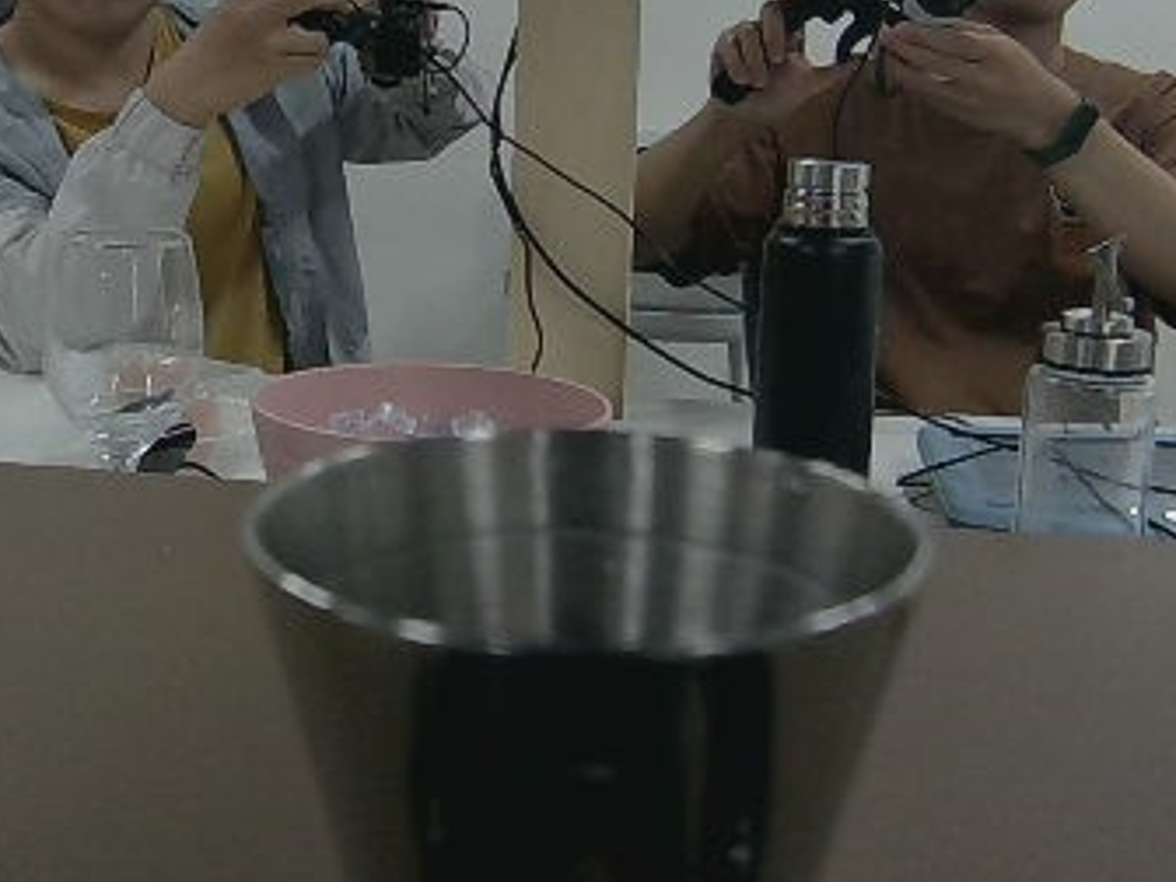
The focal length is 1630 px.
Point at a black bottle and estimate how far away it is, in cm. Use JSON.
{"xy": [813, 334], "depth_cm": 95.8}
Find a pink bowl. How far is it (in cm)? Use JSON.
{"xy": [439, 393], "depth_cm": 95.7}
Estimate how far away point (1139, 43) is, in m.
2.441
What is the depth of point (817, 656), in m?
0.196
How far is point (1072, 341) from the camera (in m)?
0.768
